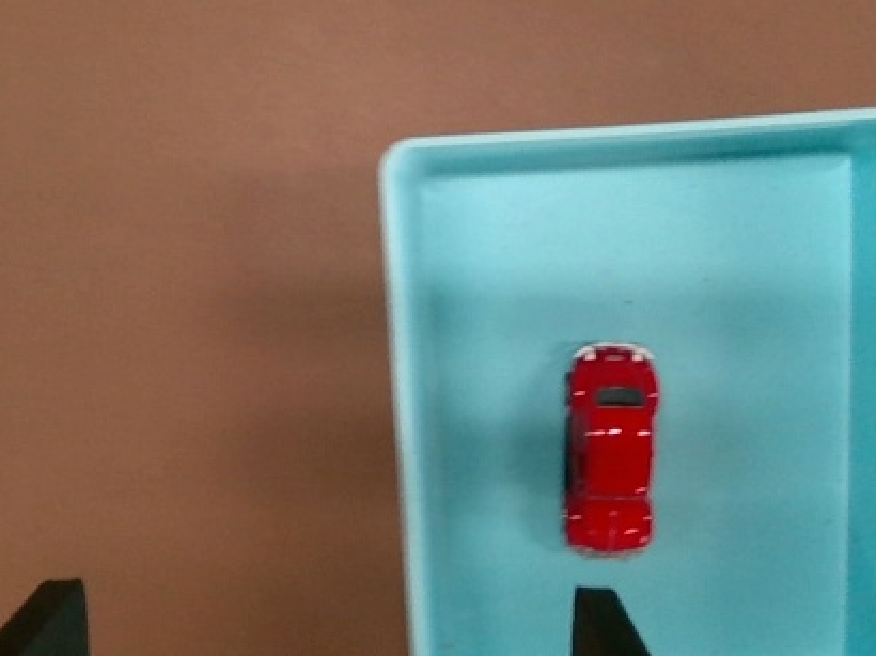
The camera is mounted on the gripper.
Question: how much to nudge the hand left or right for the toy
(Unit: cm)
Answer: Best guess: 12.0 centimetres right.

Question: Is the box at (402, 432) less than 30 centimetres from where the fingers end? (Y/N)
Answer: Y

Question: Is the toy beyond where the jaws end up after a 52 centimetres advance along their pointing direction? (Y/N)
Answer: N

